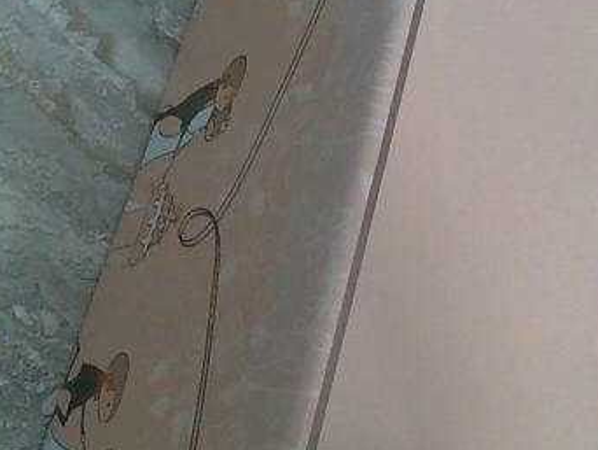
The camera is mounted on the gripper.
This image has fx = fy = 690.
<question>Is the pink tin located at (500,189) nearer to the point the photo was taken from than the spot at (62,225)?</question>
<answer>yes</answer>
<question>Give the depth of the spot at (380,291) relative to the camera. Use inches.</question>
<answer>3.4 inches</answer>
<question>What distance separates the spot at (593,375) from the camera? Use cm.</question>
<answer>11.3 centimeters</answer>
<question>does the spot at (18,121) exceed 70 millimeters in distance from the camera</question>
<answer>yes</answer>
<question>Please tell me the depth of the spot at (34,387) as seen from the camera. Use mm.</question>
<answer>141 millimeters</answer>
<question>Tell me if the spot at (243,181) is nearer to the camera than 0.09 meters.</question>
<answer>no</answer>
